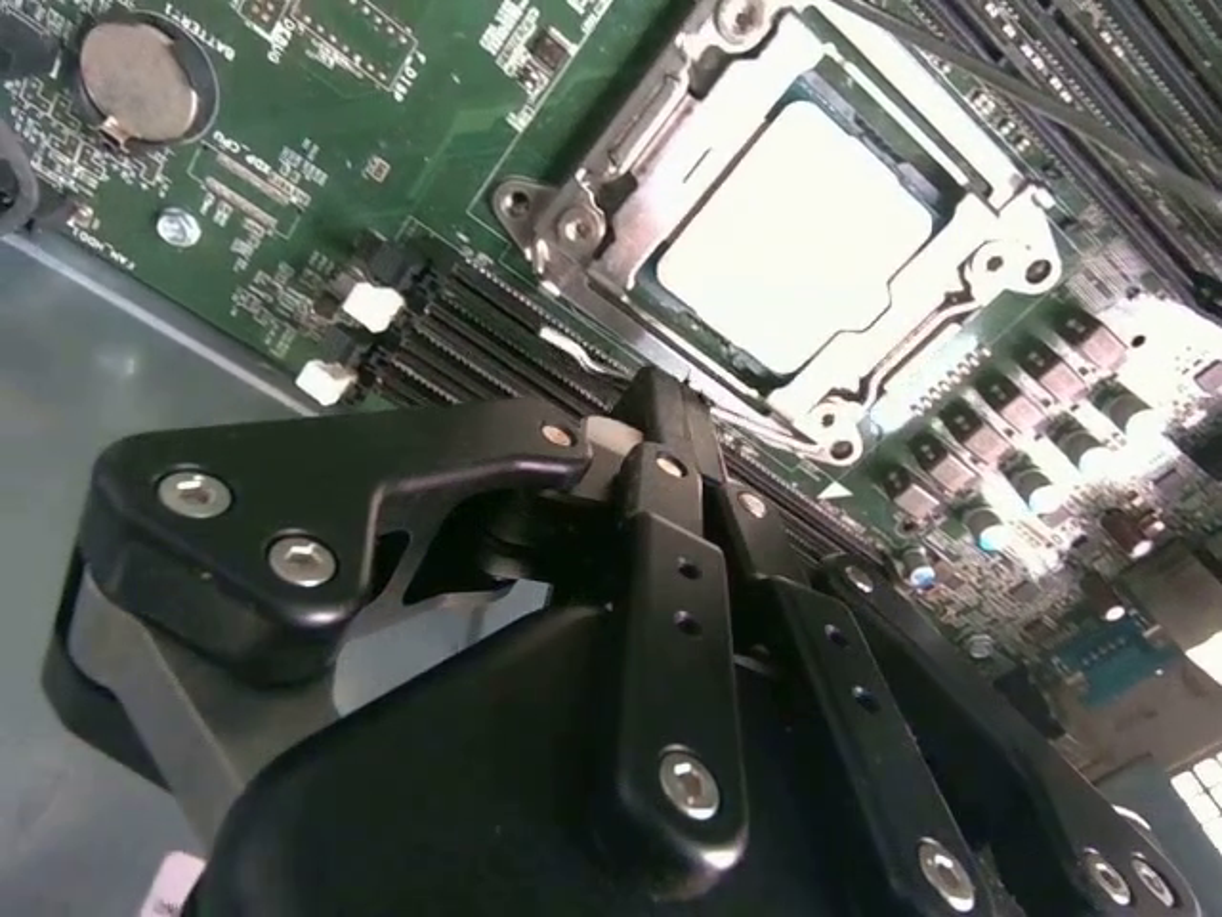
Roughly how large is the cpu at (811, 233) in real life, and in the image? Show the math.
Actual size ~ 4.4 cm
Opposite edges: (726, 337), (875, 156)
Size in the image = sqrt((875 - 726)**2 + (337 - 156)**2) = 234 px
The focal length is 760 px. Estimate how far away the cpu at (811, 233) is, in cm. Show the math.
Depth = focal length * actual size / size in the image = 760 * 4.4 / 234 = 14.3 cm
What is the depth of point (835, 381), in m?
0.167
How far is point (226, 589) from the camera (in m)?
0.065
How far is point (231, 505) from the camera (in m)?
0.072
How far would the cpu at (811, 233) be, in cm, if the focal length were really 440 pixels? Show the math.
Depth = focal length * actual size / size in the image = 440 * 4.4 / 234 = 8.3 cm
